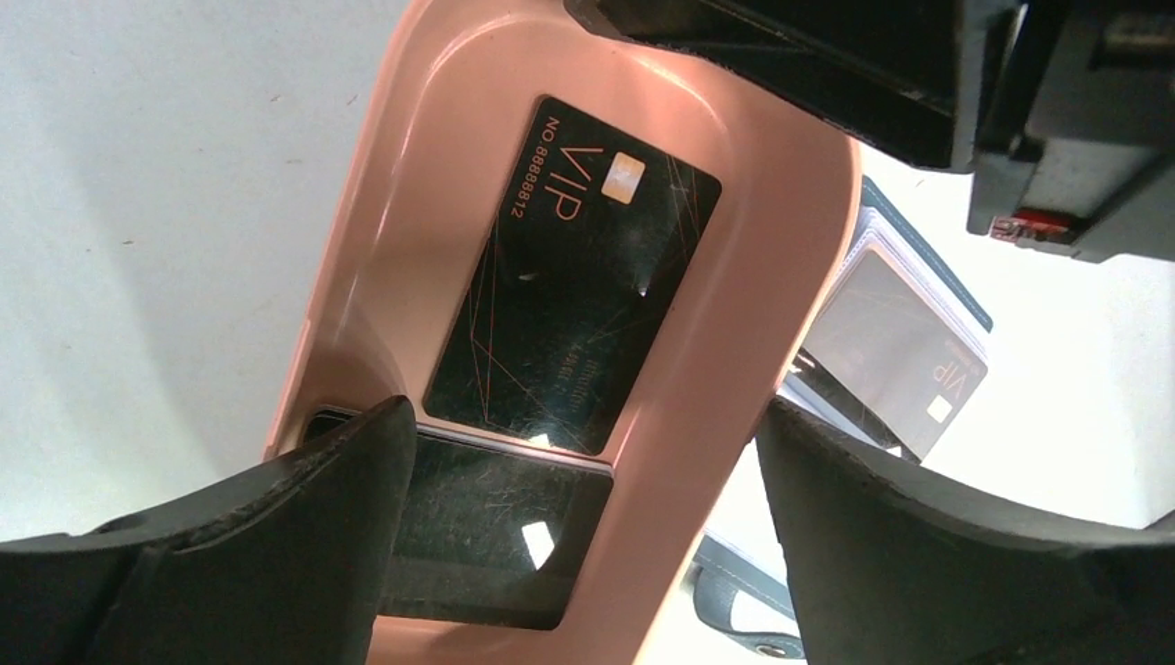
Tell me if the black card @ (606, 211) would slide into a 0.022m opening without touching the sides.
no
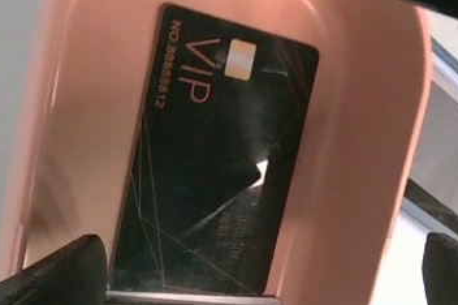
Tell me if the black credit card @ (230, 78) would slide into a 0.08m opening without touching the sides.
yes
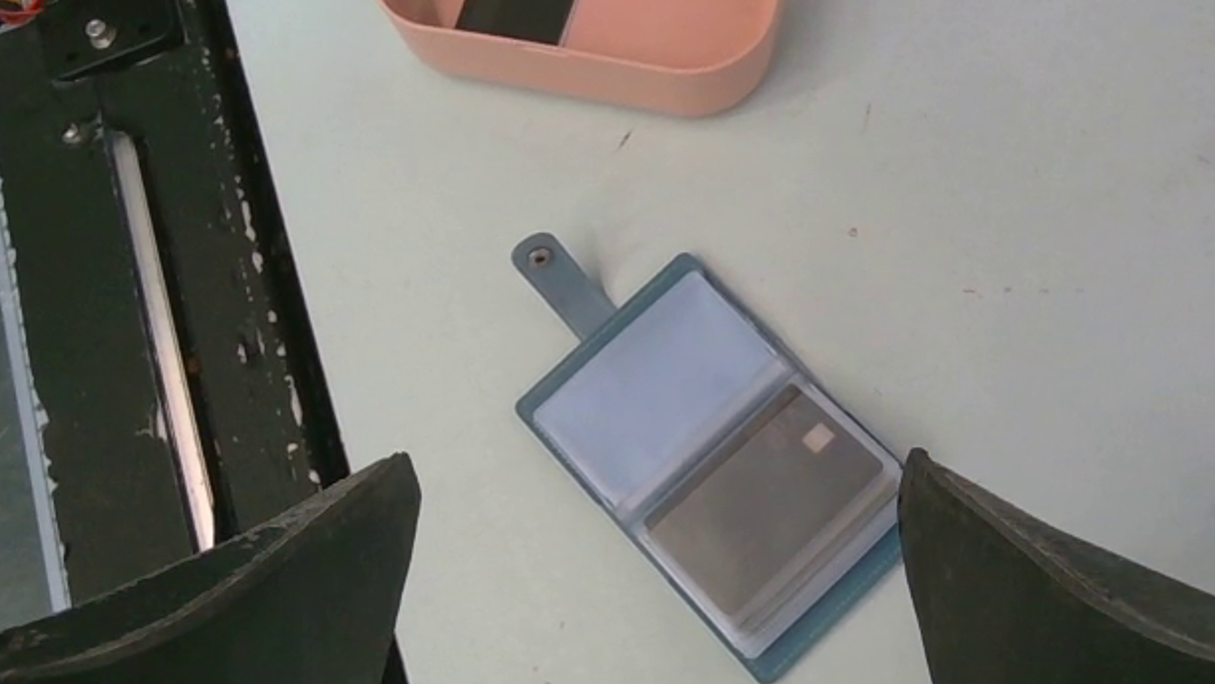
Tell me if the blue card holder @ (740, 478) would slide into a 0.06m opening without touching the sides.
no
